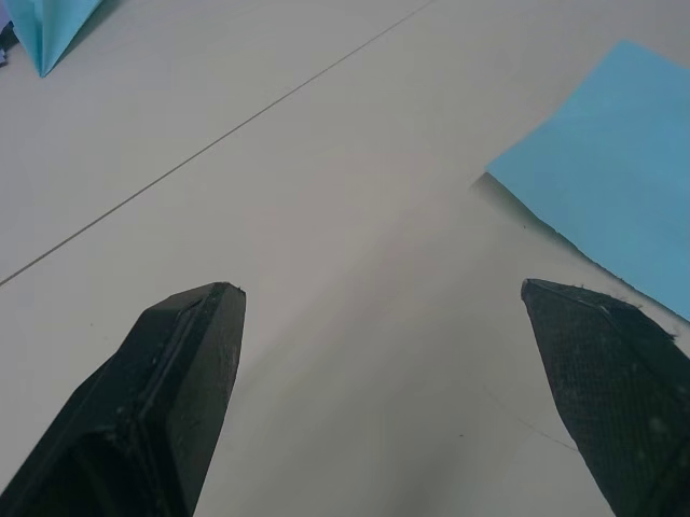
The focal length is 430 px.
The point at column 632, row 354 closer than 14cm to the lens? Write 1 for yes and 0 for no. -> 1
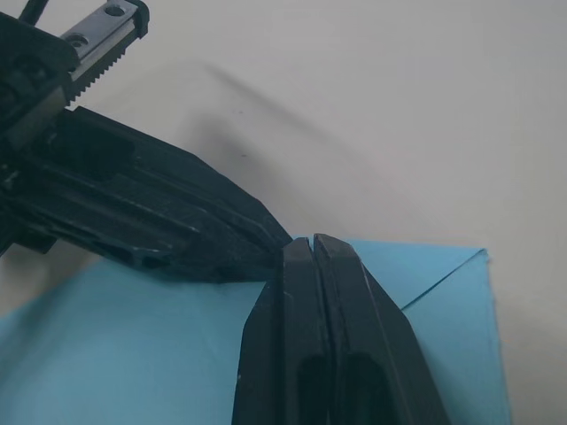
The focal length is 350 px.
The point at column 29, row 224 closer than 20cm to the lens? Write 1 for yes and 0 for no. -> 1
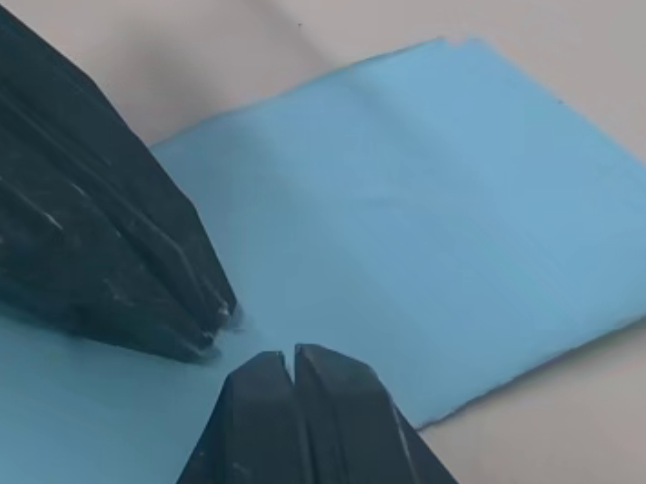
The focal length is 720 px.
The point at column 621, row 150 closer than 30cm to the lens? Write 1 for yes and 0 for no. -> 1
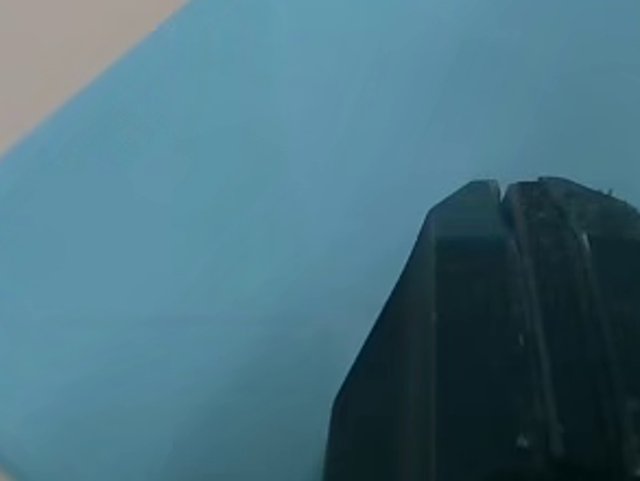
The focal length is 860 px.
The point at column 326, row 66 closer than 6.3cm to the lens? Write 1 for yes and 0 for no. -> 0
